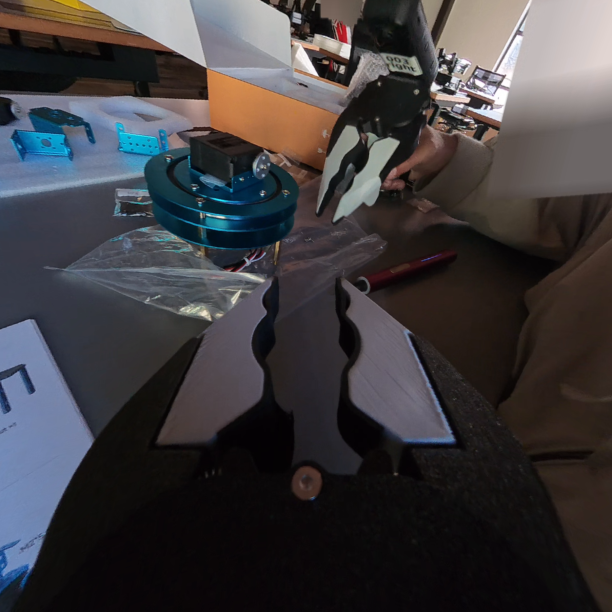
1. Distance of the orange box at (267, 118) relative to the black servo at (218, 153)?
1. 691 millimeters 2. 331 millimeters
2
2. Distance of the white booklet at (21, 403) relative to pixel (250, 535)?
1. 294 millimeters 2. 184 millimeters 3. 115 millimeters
2
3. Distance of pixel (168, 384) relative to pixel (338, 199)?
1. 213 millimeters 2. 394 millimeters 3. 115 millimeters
2
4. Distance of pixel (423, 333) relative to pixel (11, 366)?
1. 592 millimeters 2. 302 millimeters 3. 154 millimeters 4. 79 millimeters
2
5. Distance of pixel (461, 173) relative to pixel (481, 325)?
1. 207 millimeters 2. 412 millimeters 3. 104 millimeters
1
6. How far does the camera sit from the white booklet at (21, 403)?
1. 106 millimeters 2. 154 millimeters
2
